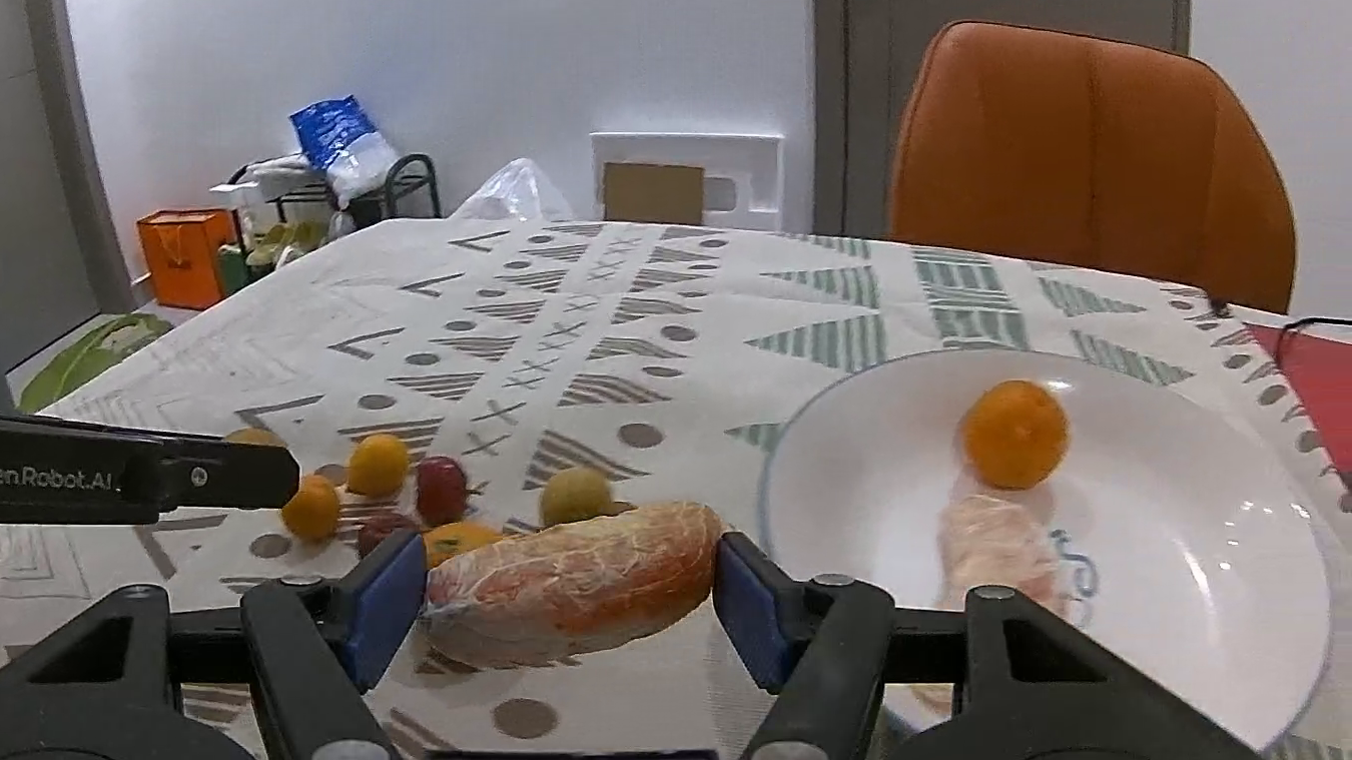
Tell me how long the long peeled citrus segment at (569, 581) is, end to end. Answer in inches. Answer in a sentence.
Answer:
From one end to the other, the long peeled citrus segment at (569, 581) is roughly 2.1 inches.
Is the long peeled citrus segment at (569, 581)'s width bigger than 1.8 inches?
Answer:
No.
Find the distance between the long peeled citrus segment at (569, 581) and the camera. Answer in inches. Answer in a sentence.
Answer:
The estimated depth of the long peeled citrus segment at (569, 581) from the camera is 4.9 inches.
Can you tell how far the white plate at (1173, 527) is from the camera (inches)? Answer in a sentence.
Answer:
The distance between the lens and the white plate at (1173, 527) is 8.1 inches.
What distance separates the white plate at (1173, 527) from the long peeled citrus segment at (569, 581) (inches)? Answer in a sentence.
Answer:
The Euclidean distance from the white plate at (1173, 527) to the long peeled citrus segment at (569, 581) measures 9.4 inches.
